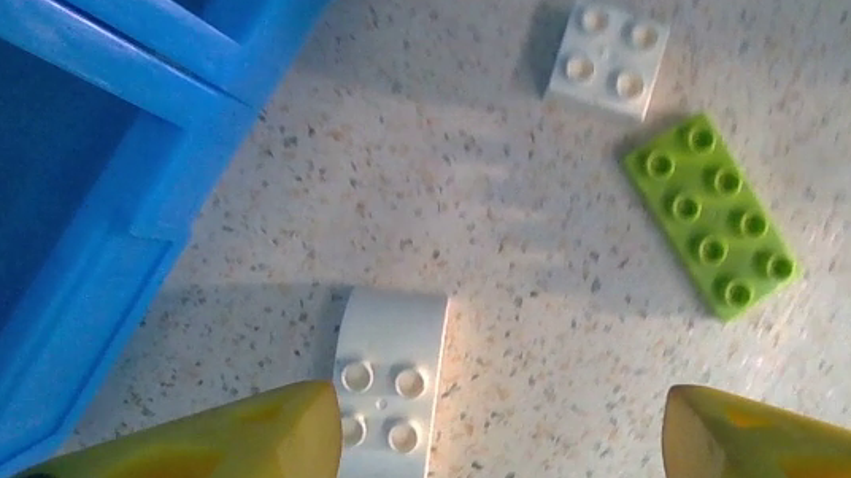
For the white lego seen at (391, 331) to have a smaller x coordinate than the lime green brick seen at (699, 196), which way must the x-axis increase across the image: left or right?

right

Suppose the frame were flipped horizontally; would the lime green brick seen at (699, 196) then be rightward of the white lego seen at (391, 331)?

no

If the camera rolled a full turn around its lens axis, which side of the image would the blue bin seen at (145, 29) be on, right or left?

left

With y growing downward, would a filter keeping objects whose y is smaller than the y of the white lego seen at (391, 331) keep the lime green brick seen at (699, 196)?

yes

